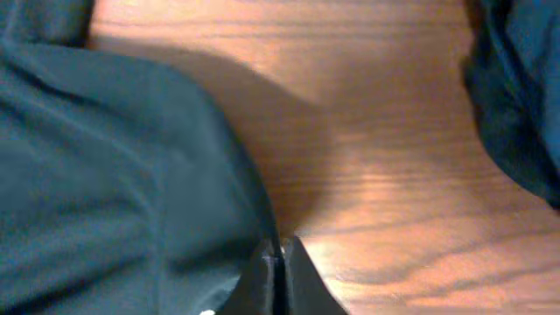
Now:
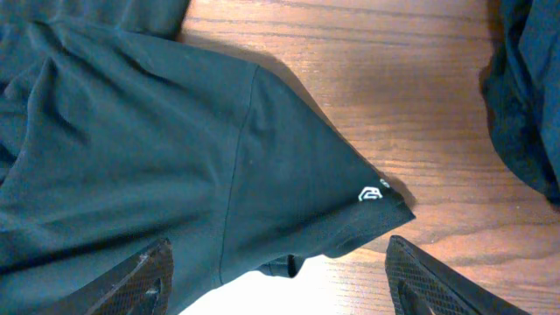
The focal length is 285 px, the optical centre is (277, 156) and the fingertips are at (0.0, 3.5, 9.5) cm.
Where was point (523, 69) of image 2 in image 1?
[513, 56]
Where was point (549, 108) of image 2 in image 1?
[553, 102]
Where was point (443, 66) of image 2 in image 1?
[419, 58]
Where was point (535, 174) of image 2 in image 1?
[532, 175]
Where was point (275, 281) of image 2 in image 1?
out of view
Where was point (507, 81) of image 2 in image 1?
[493, 70]
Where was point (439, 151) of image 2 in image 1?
[423, 159]
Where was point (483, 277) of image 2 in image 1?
[485, 300]
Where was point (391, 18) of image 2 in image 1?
[355, 7]
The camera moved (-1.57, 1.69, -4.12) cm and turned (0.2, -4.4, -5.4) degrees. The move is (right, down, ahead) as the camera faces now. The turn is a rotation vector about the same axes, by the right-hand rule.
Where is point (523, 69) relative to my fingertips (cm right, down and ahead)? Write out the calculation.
Same point in image 1: (513, 56)
Lens distortion: small
Without the rotation = (513, 56) rotated by (-0.2, 4.4, 5.4) degrees = (561, 75)
Shift in x = 561 − 523 = 38 px
Pixels from centre = 561 − 277 = 284 px
Depth = (focal length × move right − pixels from centre × move ahead) ÷ shift = (285 × (-1.57) − 284 × (-4.12)) ÷ 38 = (-447.45 − (-1170.08)) ÷ 38 = 722.63 ÷ 38 = 19.0 cm
Right of the camera ≈ 16.7 cm
Down from the camera ≈ -5.9 cm
Offset = (right, down, depth) − fingertips = (16.7, -5.9, 19.0) − (0.0, 3.5, 9.5) = (16.7, -9.4, 9.5) cm
If I closed now, would that point be between the fingertips? no
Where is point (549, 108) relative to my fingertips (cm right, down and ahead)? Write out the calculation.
Same point in image 1: (553, 102)
Lens distortion: small
Without the rotation = (553, 102) rotated by (-0.2, 4.4, 5.4) degrees = (603, 128)
Shift in x = 603 − 549 = 54 px
Pixels from centre = 603 − 277 = 326 px
Depth = (focal length × move right − pixels from centre × move ahead) ÷ shift = (285 × (-1.57) − 326 × (-4.12)) ÷ 54 = (-447.45 − (-1343.12)) ÷ 54 = 895.67 ÷ 54 = 16.6 cm
Right of the camera ≈ 16.1 cm
Down from the camera ≈ -2.8 cm
Offset = (right, down, depth) − fingertips = (16.1, -2.8, 16.6) − (0.0, 3.5, 9.5) = (16.1, -6.3, 7.1) cm
If I closed now, would that point be between the fingertips? no
